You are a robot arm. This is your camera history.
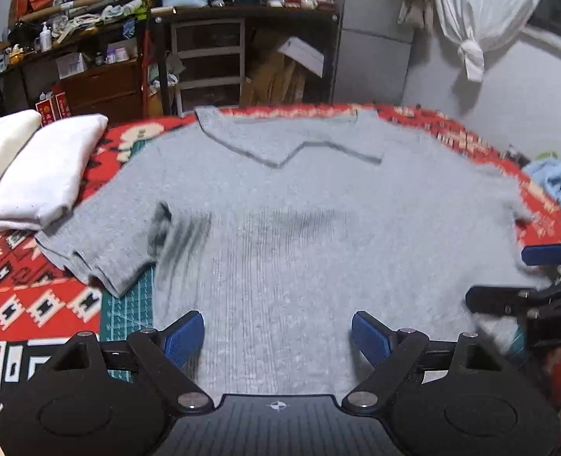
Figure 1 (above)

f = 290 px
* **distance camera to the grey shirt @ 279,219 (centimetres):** 23.7
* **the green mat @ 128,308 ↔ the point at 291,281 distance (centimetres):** 11.3
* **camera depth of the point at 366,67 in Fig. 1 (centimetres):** 147.3
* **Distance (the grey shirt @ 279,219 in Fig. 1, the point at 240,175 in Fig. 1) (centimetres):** 7.7
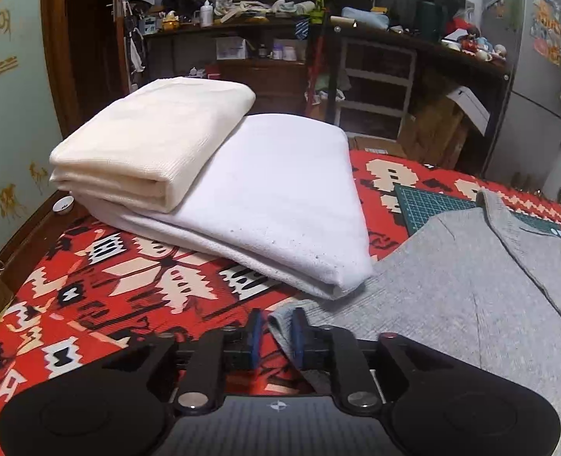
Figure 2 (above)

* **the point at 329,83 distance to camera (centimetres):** 144.0
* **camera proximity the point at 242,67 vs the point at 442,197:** point at 442,197
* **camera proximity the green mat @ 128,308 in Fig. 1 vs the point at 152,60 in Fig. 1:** green mat @ 128,308 in Fig. 1
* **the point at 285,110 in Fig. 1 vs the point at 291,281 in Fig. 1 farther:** point at 285,110 in Fig. 1
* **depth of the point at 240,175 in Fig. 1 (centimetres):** 28.5
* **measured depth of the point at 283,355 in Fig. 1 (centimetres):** 15.1
